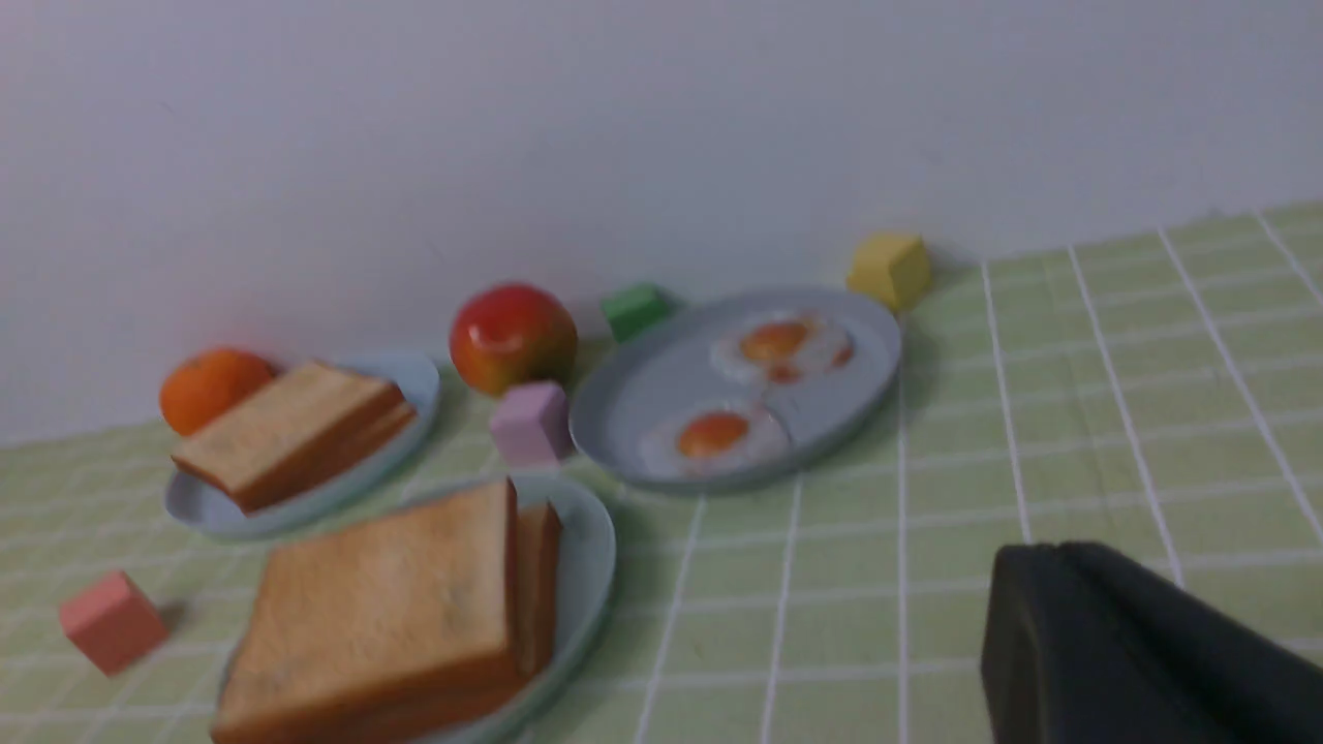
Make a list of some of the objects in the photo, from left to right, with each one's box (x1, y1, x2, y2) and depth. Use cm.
1. pink cube: [59, 571, 168, 677]; 48.1 cm
2. orange fruit: [159, 348, 275, 436]; 68.0 cm
3. light blue plate: [164, 352, 441, 538]; 60.3 cm
4. gray plate: [402, 475, 617, 744]; 44.3 cm
5. red apple: [450, 283, 578, 396]; 55.7 cm
6. pink cube: [489, 382, 573, 467]; 51.3 cm
7. gray plate: [570, 287, 901, 492]; 56.6 cm
8. green cube: [601, 283, 671, 343]; 59.2 cm
9. fried egg: [640, 401, 790, 477]; 48.2 cm
10. fried egg: [711, 311, 854, 384]; 53.7 cm
11. yellow cube: [845, 233, 931, 313]; 53.2 cm

